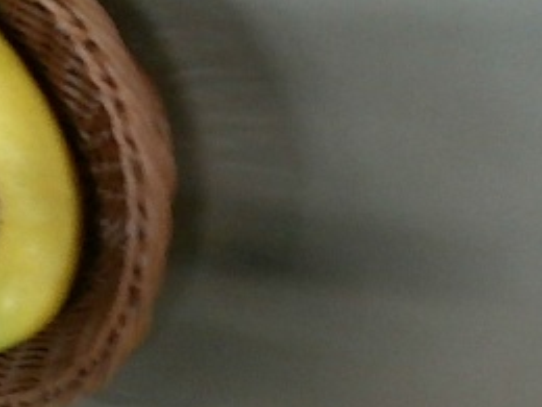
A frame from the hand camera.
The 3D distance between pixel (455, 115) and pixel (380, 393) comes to 0.14 m.
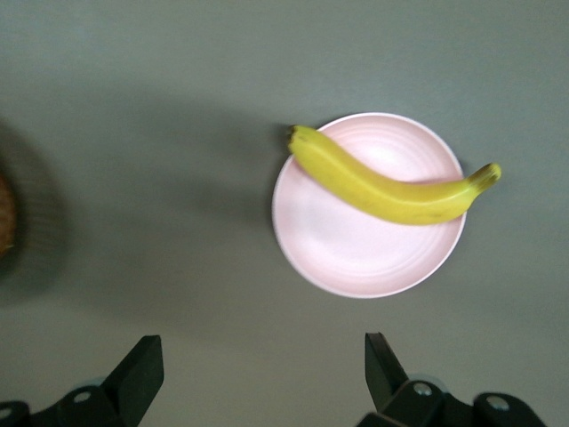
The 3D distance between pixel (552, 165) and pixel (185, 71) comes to 0.39 m.
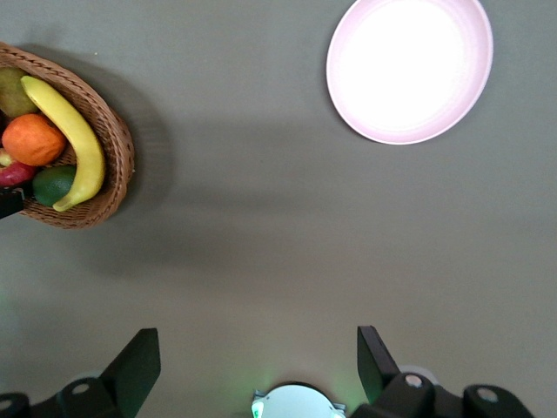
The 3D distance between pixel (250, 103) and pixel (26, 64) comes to 0.30 m.
